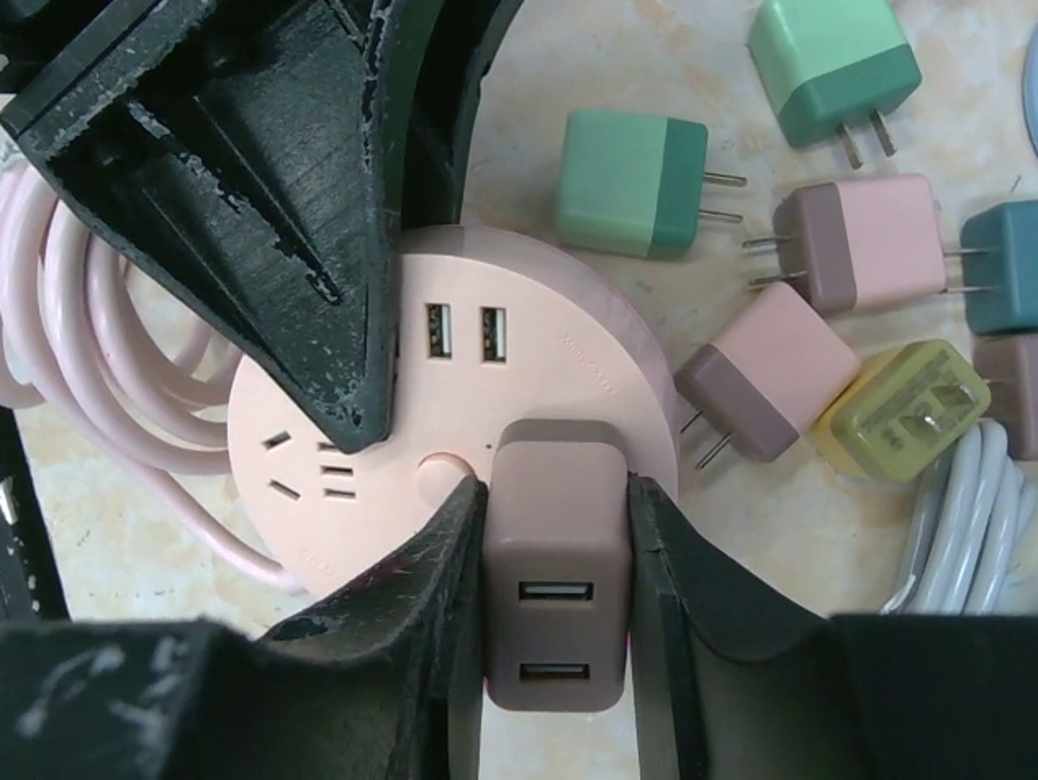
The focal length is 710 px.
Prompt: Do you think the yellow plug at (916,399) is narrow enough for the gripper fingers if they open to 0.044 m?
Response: yes

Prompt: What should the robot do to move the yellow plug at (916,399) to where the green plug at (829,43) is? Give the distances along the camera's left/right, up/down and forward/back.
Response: 0.02 m to the left / 0.11 m up / 0.02 m forward

